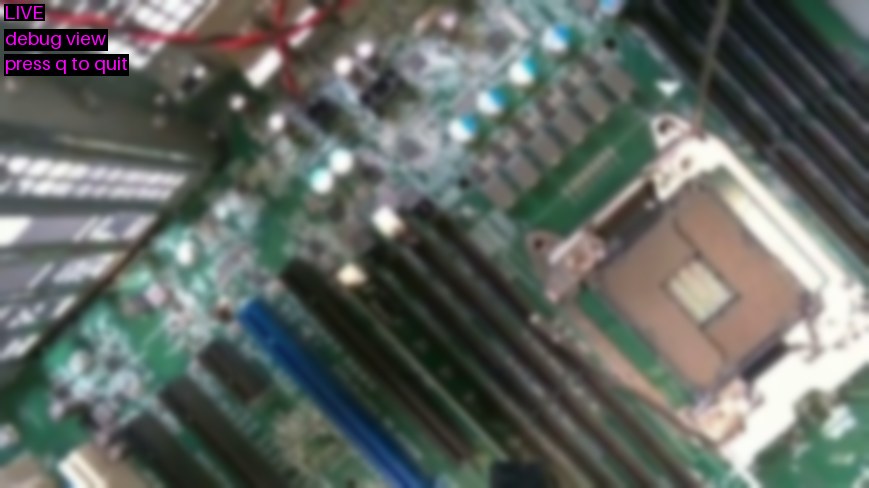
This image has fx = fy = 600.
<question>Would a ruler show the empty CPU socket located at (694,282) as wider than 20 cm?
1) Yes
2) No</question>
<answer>2</answer>
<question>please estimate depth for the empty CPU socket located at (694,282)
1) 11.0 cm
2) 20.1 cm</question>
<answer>2</answer>
